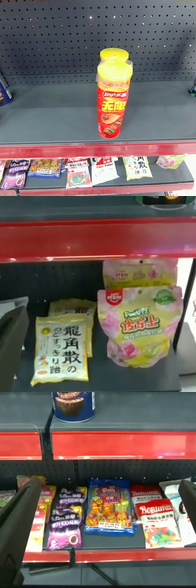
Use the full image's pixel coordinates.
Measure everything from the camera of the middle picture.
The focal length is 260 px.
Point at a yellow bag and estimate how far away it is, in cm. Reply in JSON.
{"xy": [61, 349], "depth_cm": 62.6}
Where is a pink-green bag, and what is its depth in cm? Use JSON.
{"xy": [141, 320], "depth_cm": 53.0}
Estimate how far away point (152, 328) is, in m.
0.540
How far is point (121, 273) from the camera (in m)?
0.581
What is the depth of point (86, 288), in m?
0.726
